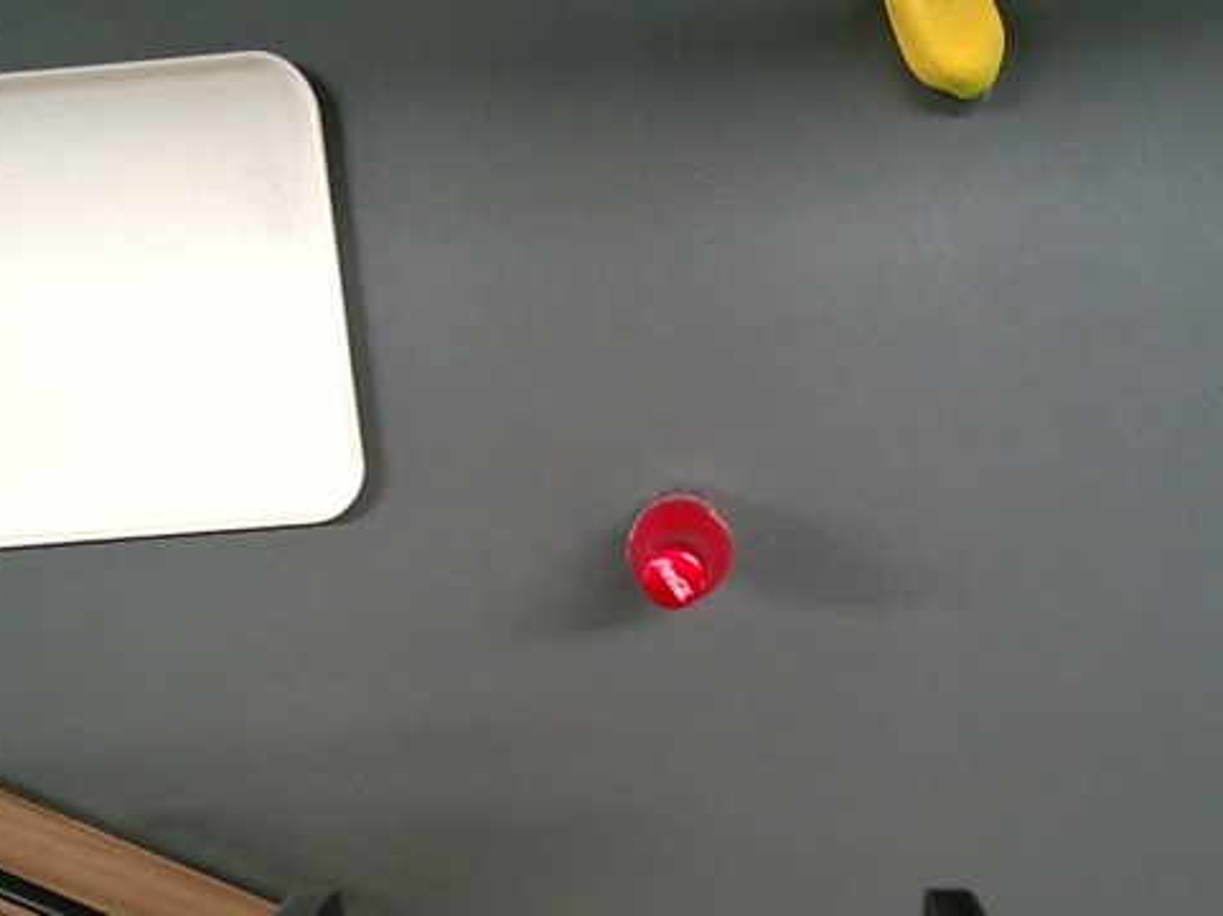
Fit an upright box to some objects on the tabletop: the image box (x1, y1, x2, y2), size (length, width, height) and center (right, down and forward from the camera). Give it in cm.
1. red bottle: [628, 491, 732, 611], [4.6, 4.3, 17.4], [3.6, 3.9, 51.8] cm

